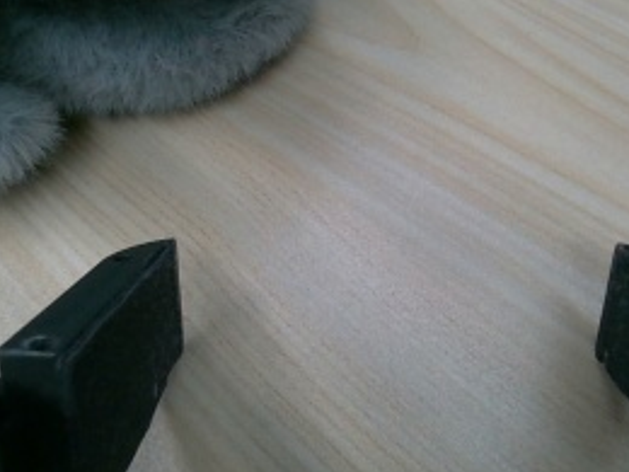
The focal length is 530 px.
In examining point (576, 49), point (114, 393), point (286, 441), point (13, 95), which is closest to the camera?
point (114, 393)

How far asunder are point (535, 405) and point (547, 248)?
0.034m

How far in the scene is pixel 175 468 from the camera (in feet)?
0.312

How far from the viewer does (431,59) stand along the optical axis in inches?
5.48

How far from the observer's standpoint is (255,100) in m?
0.134

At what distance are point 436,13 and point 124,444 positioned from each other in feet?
0.437

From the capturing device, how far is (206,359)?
10.4 centimetres

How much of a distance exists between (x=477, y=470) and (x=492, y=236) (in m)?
0.048

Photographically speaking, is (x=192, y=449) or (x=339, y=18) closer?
(x=192, y=449)

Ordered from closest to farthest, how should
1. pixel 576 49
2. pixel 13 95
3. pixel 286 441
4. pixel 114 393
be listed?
pixel 114 393
pixel 286 441
pixel 13 95
pixel 576 49

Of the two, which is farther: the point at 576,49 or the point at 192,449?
the point at 576,49

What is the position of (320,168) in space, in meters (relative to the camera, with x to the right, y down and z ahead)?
(0.002, -0.016, 0.124)

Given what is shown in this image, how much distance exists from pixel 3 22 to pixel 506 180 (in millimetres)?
121

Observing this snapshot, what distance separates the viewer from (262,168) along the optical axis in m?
0.125

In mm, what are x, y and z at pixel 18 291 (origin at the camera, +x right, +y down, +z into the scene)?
(-62, 12, 113)

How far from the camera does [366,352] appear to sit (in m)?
0.104

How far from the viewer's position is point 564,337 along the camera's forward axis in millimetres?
103

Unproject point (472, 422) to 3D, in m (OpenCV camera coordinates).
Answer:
(0.029, 0.035, 0.096)

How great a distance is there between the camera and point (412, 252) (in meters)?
0.113

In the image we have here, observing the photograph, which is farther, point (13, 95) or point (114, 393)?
point (13, 95)

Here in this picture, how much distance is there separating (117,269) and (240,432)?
40mm

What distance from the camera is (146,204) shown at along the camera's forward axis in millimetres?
122

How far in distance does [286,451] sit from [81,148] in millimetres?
87
